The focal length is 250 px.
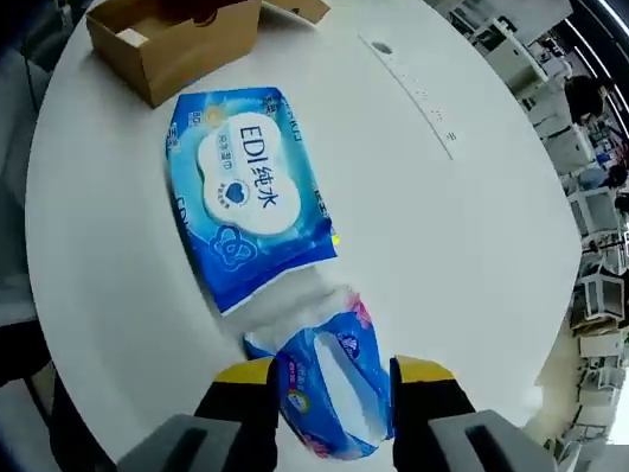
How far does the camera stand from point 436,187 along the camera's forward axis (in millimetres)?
290

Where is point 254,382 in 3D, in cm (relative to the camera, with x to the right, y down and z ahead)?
(-2.4, 5.5, 8.2)

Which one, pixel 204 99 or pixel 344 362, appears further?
pixel 204 99

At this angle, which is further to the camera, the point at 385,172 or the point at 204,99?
the point at 385,172

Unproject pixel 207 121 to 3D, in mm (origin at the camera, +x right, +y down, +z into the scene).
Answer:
(-94, -100, 187)

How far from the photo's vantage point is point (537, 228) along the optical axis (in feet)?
1.19

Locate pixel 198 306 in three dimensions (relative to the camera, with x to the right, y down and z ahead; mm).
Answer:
(-98, 57, 188)

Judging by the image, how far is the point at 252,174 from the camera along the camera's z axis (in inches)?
7.32

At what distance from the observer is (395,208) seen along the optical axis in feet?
0.86

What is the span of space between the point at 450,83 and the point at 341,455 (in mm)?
608

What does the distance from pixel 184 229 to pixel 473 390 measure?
388 millimetres

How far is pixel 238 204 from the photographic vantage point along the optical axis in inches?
6.99

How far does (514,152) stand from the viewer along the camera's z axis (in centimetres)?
40.5

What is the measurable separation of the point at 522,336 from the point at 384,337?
0.29 metres

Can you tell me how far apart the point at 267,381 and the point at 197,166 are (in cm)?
16.3

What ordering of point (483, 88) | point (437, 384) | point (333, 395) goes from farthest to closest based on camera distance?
1. point (483, 88)
2. point (333, 395)
3. point (437, 384)

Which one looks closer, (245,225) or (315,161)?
(245,225)

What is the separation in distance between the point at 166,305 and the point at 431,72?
0.56 m

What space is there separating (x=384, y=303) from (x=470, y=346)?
0.488ft

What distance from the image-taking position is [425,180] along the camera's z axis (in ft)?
0.94

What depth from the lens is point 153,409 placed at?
5.84 inches

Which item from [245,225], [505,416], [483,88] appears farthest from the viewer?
[483,88]

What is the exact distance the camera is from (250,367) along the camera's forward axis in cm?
9.2
